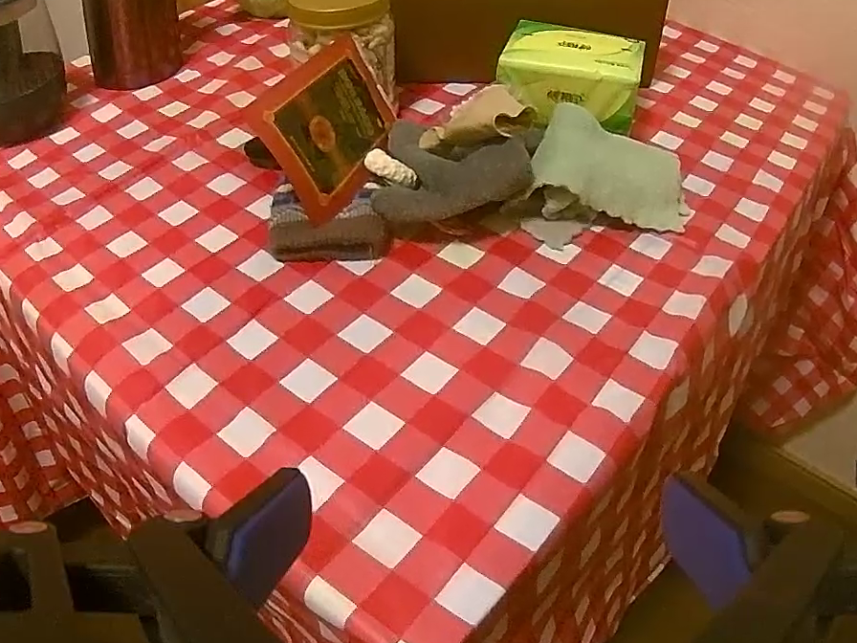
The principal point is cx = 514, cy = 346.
- Give me the signed offset of the gold-lidded jar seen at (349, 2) from the camera along each of the axes x right, y down, z forward, in centimetres.
= [-11.8, -26.5, 57.3]
